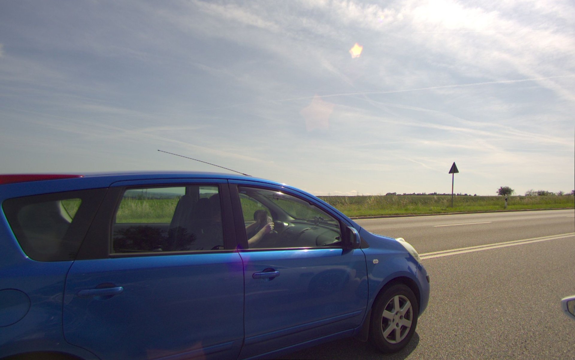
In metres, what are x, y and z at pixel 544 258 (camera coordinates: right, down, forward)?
(5.40, 1.56, 6.26)

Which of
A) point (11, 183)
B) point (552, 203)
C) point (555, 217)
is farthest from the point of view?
point (552, 203)

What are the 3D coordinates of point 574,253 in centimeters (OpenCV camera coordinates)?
(642, 155, 664)

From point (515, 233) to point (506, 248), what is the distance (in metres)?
3.10

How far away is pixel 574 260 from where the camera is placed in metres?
6.01

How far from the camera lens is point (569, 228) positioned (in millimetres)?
10600

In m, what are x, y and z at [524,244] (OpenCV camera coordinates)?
(6.03, 1.55, 7.59)

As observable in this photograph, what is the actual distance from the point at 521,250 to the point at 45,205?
8.74 metres

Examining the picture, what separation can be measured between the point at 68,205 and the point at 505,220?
53.2 ft

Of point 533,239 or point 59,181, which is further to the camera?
point 533,239

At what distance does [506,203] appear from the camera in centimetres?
2212

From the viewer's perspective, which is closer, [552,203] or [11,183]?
[11,183]

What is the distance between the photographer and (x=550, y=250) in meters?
7.06

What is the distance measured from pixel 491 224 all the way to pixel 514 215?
5.66 metres

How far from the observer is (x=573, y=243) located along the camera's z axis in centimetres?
792

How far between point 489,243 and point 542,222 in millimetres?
7353

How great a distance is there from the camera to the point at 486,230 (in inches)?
396

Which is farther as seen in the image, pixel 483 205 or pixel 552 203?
pixel 552 203

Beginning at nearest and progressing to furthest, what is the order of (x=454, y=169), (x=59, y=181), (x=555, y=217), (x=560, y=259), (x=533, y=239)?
(x=59, y=181) → (x=560, y=259) → (x=533, y=239) → (x=555, y=217) → (x=454, y=169)

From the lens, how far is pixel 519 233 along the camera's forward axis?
9464 millimetres

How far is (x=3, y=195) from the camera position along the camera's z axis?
4.81ft

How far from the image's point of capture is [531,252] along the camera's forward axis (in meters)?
6.76

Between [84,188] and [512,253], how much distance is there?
7.98 meters
